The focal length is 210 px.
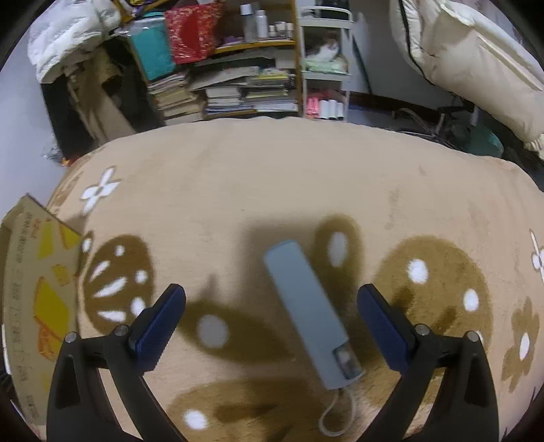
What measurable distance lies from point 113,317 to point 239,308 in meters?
0.134

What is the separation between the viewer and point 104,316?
0.148m

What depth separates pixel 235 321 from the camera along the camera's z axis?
146 millimetres

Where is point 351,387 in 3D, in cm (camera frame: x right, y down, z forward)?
(5.7, 11.8, 11.0)

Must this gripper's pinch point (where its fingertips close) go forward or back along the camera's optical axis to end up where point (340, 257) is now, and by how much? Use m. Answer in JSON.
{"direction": "forward", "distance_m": 0.031}

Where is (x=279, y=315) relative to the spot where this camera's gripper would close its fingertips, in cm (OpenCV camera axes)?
(0.4, 3.0, 1.6)

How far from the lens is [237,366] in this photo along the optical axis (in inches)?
5.06

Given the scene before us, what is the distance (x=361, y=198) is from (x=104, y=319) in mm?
287

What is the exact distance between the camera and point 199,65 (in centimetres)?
67.7

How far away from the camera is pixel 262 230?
0.181 m

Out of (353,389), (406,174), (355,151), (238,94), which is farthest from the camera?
(238,94)

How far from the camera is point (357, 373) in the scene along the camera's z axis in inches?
3.82

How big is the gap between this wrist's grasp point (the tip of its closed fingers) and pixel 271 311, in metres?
0.033

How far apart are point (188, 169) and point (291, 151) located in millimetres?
123

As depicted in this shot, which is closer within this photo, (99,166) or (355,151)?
(355,151)

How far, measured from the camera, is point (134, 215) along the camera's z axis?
0.666ft

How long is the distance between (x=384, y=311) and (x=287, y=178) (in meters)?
0.159

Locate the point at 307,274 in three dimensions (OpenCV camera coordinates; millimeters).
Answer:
(24, 34, 139)

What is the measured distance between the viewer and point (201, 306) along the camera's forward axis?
15.2 centimetres

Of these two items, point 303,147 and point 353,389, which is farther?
point 303,147

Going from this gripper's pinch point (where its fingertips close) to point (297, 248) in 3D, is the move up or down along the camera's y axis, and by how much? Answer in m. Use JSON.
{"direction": "up", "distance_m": 0.020}

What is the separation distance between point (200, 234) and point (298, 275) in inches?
3.85

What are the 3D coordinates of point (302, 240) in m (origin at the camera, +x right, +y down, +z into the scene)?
(0.025, 0.012, 0.172)

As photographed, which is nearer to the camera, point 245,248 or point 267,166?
point 245,248

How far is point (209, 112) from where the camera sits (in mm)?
857

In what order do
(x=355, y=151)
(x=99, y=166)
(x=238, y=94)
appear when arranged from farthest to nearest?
1. (x=238, y=94)
2. (x=99, y=166)
3. (x=355, y=151)

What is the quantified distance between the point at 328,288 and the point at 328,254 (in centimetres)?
2.8
